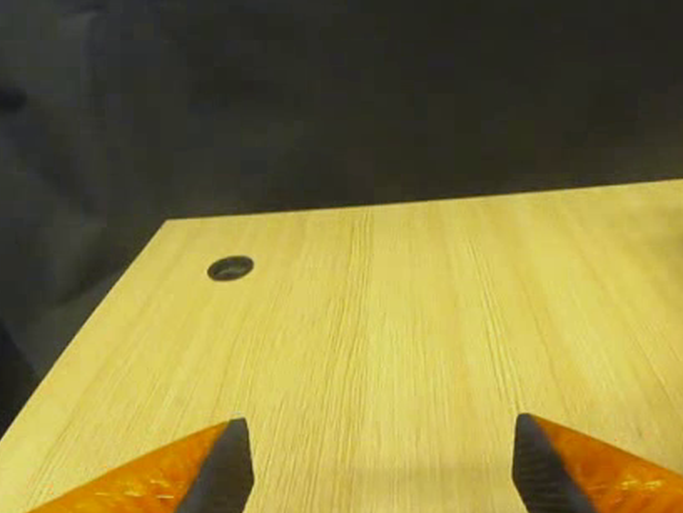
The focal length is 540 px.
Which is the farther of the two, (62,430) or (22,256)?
(22,256)

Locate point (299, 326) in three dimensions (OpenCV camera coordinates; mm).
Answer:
(-36, 68, 450)

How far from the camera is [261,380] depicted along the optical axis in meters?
0.395

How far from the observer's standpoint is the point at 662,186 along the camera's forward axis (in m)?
0.570

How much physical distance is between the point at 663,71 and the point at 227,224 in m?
0.555

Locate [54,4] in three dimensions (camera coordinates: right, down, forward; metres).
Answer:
(-0.328, -0.305, 0.471)

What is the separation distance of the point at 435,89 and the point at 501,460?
0.417 meters

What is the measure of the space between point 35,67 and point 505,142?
0.542 metres

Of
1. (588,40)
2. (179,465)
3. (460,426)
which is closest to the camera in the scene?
(179,465)

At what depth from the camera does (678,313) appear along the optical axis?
376mm

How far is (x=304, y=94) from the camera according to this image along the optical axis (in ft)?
1.804

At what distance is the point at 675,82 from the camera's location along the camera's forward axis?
19.44 inches

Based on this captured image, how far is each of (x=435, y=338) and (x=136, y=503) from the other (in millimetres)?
332

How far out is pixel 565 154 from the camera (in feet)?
1.863

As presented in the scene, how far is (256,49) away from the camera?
0.521 meters

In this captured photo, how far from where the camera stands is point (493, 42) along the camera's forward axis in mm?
493

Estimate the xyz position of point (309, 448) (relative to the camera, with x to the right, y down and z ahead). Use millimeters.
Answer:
(-22, 143, 329)

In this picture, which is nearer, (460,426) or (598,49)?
(460,426)

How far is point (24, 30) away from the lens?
1.525ft

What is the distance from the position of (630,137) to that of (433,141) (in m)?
0.238

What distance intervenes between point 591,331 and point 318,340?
21.8 centimetres

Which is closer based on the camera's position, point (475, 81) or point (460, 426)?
point (460, 426)

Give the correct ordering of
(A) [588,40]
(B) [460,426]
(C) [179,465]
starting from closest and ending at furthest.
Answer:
(C) [179,465], (B) [460,426], (A) [588,40]
